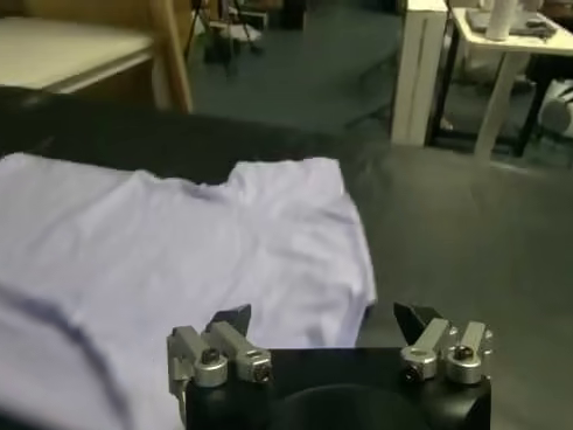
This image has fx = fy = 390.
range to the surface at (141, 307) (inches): 14
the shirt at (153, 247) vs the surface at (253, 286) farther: shirt at (153, 247)
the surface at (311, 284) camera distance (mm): 369
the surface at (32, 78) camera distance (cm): 92
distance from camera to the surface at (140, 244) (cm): 43
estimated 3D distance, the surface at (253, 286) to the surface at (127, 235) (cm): 17
